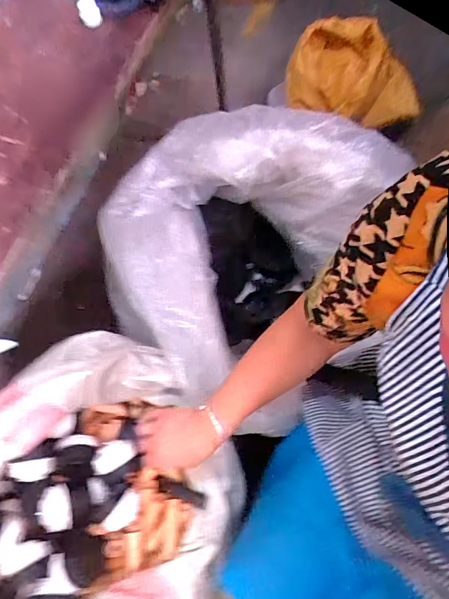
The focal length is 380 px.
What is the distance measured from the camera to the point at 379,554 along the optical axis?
17.92 inches

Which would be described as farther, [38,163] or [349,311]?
[38,163]

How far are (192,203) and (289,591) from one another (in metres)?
0.724

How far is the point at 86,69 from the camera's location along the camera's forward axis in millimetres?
781

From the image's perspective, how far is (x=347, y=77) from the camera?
53.95 inches

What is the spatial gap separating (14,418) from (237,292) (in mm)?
619

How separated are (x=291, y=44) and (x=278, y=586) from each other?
2150 millimetres

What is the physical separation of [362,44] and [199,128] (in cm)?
91.0

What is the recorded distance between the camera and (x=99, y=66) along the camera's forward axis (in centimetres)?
78.4

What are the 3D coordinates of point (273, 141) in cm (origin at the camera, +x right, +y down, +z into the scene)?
(9.7, -31.1, 75.0)

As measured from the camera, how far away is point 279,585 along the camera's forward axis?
48.3 cm

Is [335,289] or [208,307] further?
[208,307]

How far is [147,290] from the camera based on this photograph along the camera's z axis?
0.664 metres

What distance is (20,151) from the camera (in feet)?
2.453

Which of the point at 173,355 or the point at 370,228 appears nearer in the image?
the point at 370,228

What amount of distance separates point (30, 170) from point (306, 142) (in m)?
0.535

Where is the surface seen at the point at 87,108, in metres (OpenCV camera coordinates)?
(-0.319, -0.444, 0.886)

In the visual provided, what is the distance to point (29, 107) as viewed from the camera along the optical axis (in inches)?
32.99

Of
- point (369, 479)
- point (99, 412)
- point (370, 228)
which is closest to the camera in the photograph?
point (370, 228)

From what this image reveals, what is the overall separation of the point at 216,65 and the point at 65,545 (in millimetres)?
1557

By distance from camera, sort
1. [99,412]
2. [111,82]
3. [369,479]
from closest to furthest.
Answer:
[369,479] → [99,412] → [111,82]

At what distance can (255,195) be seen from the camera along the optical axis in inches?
32.27

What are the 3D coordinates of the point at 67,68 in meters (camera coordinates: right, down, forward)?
(-0.316, -0.466, 0.768)
